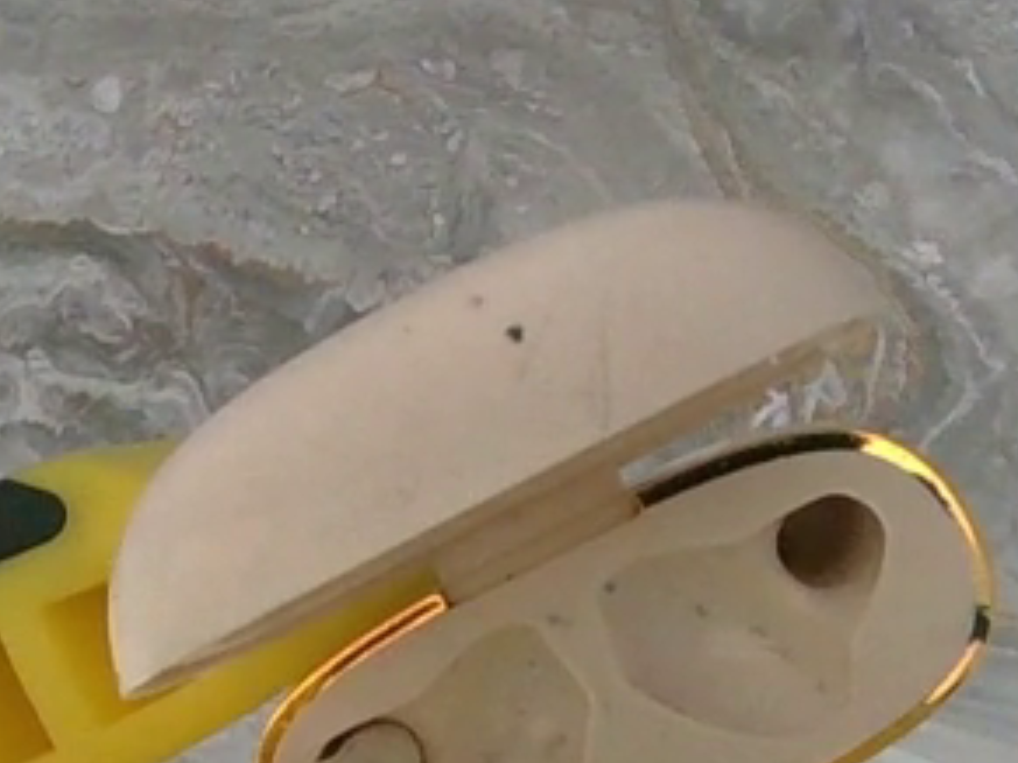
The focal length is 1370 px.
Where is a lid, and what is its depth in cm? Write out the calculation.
Location: (460, 432)
Opposite edges: (109, 610), (835, 247)
Span in pixels = √((835 − 109)² + (610 − 247)²) = 812 px
Physical span ≈ 4.9 cm
Distance from the camera = focal length × physical span / span in pixels = 1370 × 4.9 / 812 = 8.3 cm
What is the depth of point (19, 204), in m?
0.393
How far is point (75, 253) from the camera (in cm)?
38.1
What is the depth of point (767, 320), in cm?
7.6
